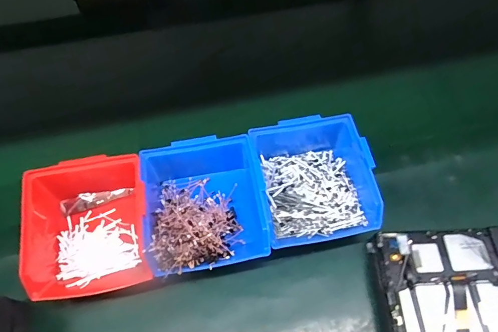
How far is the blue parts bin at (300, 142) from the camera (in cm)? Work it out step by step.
Endpoints: (304, 117), (331, 241)
Physical span ~ 14.8 cm
Span in the image = sqrt((331 - 304)**2 + (241 - 117)**2) = 127 px
Focal length ~ 380 px
Depth = focal length * physical span / span in the image = 380 * 14.8 / 127 = 44.3 cm
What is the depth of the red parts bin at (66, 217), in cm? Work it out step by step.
Endpoints: (86, 157), (86, 296)
Physical span ~ 15.2 cm
Span in the image = 296 - 157 = 139 px
Depth = focal length * physical span / span in the image = 380 * 15.2 / 139 = 41.6 cm
